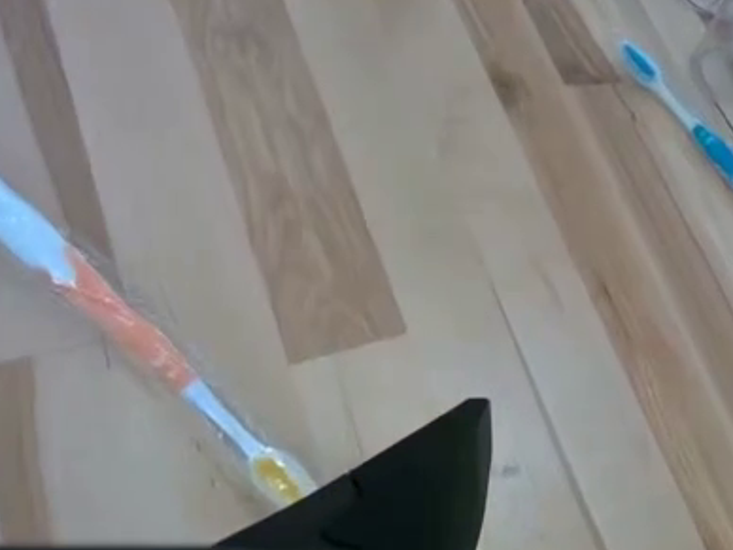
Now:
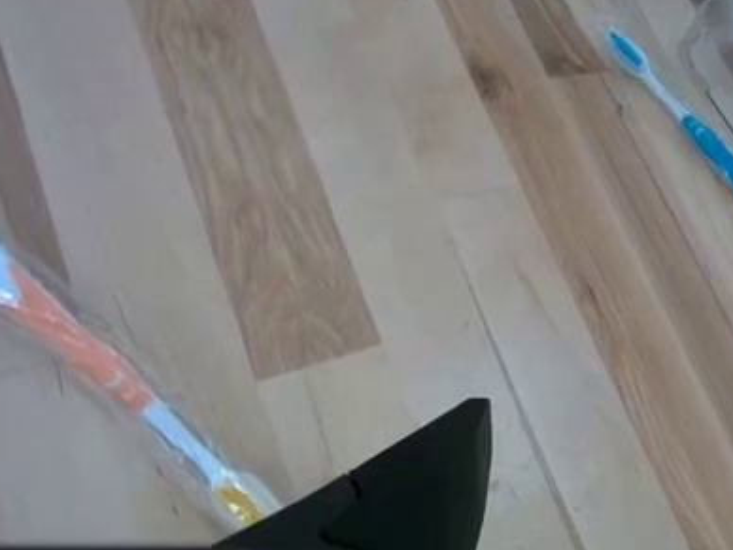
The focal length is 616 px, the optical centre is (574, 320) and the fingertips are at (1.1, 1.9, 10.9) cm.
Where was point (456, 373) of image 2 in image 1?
[478, 362]
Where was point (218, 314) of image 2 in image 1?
[254, 299]
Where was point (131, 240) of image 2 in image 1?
[174, 228]
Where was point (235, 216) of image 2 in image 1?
[270, 207]
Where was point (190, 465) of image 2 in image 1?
[229, 441]
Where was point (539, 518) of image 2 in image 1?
[555, 503]
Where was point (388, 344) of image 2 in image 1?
[413, 334]
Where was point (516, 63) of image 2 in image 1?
[535, 72]
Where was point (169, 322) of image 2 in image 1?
[209, 305]
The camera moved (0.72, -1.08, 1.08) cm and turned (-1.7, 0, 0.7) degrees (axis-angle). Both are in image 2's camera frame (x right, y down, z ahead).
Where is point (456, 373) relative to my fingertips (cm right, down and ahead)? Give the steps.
Match in image 1: (478, 362)
Lens distortion: small
Corrected for the turn = (478, 362) rotated by (1.7, 0, -0.7) degrees = (479, 345)
Shift in y = 345 - 373 = -28 px
Pixels from centre = 345 - 320 = 25 px
Depth = (focal length * move down - pixels from centre * move ahead) / shift = (616 * (-1.08) - 25 * 1.08) / (-28) = (-665.28 - 27) / (-28) = -692.28 / (-28) = 24.7 cm
Right of the camera = (x - centre x) * depth / focal length = (456 - 574) * 24.7 / 616 = -4.7 cm
Down from the camera = (y - centre y) * depth / focal length = (373 - 320) * 24.7 / 616 = 2.1 cm
Offset = (right, down, depth) - fingertips = (-4.7, 2.1, 24.7) - (1.1, 1.9, 10.9) = (-5.8, 0.2, 13.8) cm
Is that point where the fingertips would close? no
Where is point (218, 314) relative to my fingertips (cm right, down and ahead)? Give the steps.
Match in image 1: (254, 299)
Lens distortion: small
Corrected for the turn = (254, 299) rotated by (1.7, 0, -0.7) degrees = (253, 285)
Shift in x = 253 - 218 = 35 px
Pixels from centre = 253 - 574 = -321 px
Depth = (focal length * move right - pixels from centre * move ahead) / shift = (616 * 0.72 - (-321) * 1.08) / 35 = (443.52 - (-346.68)) / 35 = 790.2 / 35 = 22.6 cm
Right of the camera = (x - centre x) * depth / focal length = (218 - 574) * 22.6 / 616 = -13.1 cm
Down from the camera = (y - centre y) * depth / focal length = (314 - 320) * 22.6 / 616 = -0.2 cm
Offset = (right, down, depth) - fingertips = (-13.1, -0.2, 22.6) - (1.1, 1.9, 10.9) = (-14.2, -2.1, 11.7) cm
Is that point where the fingertips would close? no
